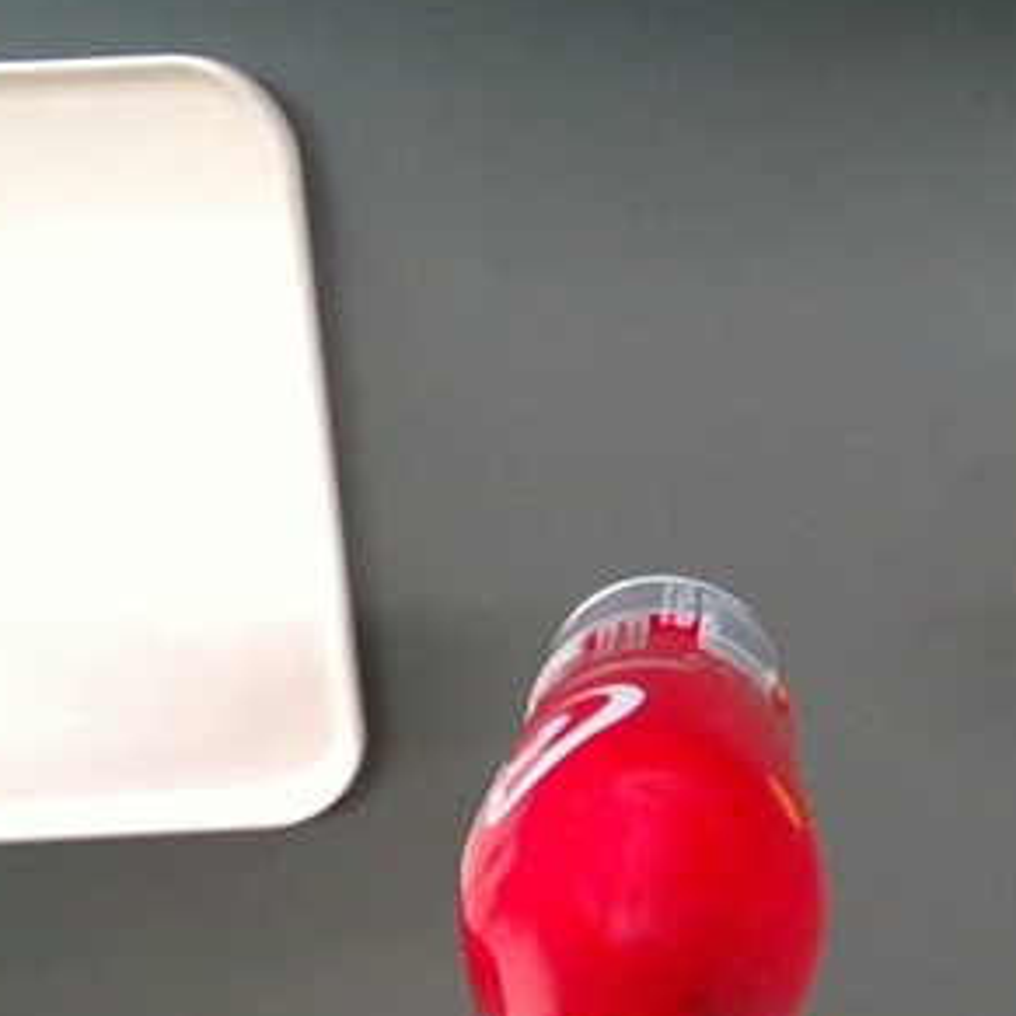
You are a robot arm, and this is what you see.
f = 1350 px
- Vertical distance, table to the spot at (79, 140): 0.0 centimeters.
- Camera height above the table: 48.6 centimeters.
